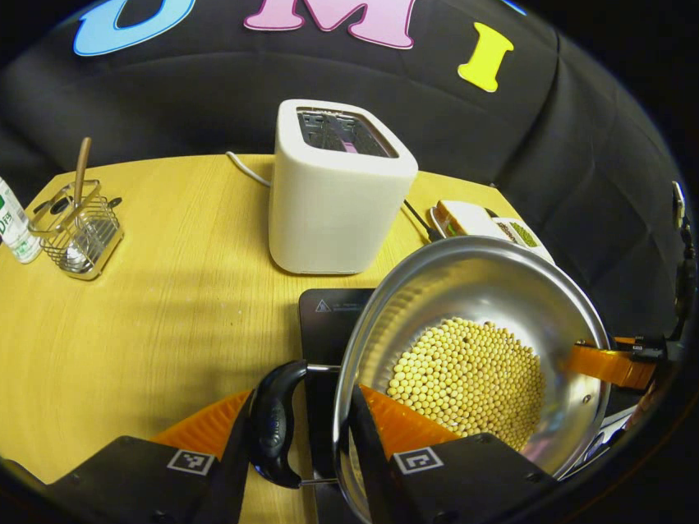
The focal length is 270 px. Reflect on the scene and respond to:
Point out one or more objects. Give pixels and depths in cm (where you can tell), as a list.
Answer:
- white toaster (337, 189): 18.6 cm
- small bottle (6, 213)
- black induction cooktop (330, 312): 20.9 cm
- wire basket (78, 230)
- steel pot (476, 291): 21.6 cm

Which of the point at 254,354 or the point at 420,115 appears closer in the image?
the point at 254,354

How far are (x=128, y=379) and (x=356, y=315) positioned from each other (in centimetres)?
21.5

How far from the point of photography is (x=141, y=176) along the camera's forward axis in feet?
1.031

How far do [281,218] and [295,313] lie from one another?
101mm

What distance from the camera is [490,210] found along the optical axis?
479 millimetres

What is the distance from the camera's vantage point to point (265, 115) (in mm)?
418

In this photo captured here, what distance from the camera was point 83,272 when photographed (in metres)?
0.172

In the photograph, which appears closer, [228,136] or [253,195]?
[253,195]

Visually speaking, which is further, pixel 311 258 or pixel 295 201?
pixel 311 258

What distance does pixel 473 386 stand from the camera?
176 millimetres

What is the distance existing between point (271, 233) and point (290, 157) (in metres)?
0.097

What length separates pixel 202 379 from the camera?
17.2 cm

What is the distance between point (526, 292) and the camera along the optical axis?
0.692ft

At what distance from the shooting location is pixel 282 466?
7.7 centimetres

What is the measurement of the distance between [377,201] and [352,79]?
1.361 feet

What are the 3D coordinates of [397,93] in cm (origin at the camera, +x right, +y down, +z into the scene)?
(12.2, -40.0, 44.2)

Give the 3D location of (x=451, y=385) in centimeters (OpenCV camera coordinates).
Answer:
(8.4, 10.6, 17.4)
